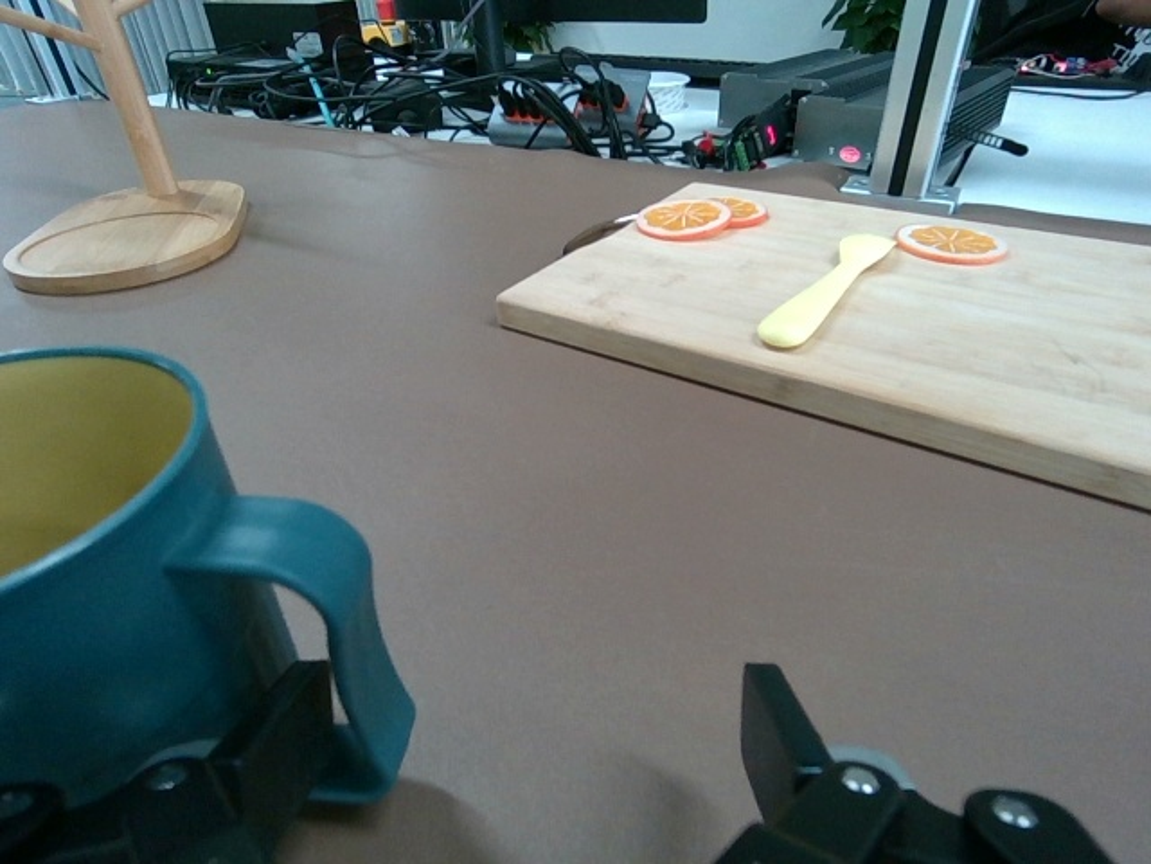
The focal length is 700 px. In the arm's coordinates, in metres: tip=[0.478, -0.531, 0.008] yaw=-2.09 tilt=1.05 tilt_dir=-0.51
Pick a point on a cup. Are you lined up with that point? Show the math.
Cup: pixel (146, 634)
Spot straight below the gripper: (542, 745)
Error right in the picture ≈ -0.057 m
Error up in the picture ≈ -0.027 m (as if seen from straight overhead; perspective puts the point's pixel above the landing spot)
Picture right, in the arm's axes = (cos(yaw), sin(yaw)) = (cos(-2.09), sin(-2.09)) = (-0.496, -0.868)
Picture up, in the arm's axes = (-sin(yaw), cos(yaw)) = (0.868, -0.496)
Move = error right × picture right + error up × picture up = -0.057 × (-0.496, -0.868) + (-0.027) × (0.868, -0.496) = (0.005, 0.063) m
Target = tip + move = (0.478, -0.531) + (0.005, 0.063) = (0.483, -0.468) m
Length of the move = √(0.005² + 0.063²) = 0.063 m
Lined up (within 0.02 m)? 0.063 ≥ 0.02, so no
